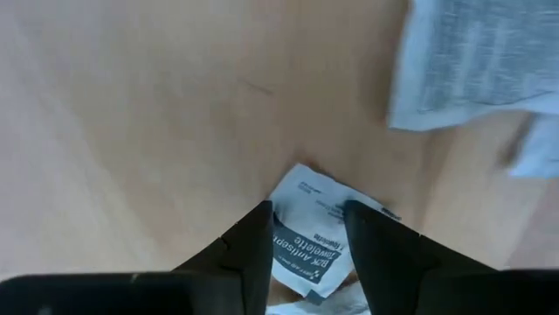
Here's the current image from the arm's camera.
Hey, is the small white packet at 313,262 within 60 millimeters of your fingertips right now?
Yes
